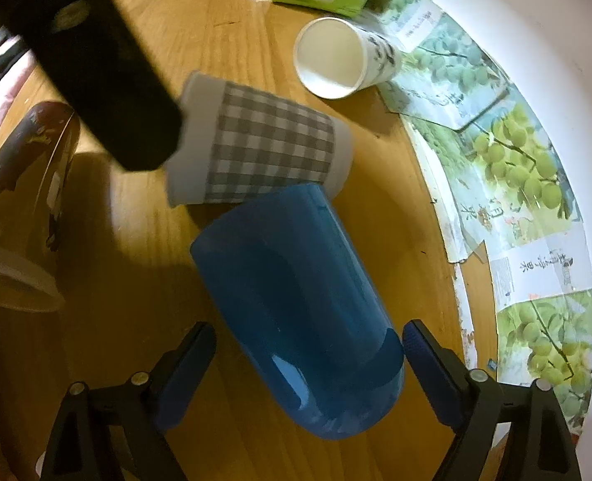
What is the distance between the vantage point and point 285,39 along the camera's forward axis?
8.53 inches

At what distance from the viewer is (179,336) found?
122 millimetres

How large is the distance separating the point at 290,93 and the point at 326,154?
0.370 ft

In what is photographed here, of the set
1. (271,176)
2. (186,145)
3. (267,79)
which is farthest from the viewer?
(267,79)

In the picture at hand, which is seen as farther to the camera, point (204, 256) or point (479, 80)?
point (479, 80)

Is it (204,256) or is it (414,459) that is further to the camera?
(414,459)

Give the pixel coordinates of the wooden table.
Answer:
(231,34)

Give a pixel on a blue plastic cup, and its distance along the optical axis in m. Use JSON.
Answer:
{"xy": [302, 303], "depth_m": 0.088}

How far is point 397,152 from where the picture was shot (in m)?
0.201

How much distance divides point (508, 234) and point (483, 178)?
70mm

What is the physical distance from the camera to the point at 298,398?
0.289ft

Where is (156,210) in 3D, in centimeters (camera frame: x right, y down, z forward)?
(-8.4, -1.9, 13.7)

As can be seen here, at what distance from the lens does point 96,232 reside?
123mm

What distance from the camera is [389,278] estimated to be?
0.164 meters

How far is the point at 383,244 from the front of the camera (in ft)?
0.560

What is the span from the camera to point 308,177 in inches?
4.71

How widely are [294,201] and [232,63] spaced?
0.598 feet

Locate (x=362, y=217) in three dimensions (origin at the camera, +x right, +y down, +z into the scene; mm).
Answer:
(46, -16, 172)

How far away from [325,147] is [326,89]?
11.6 centimetres
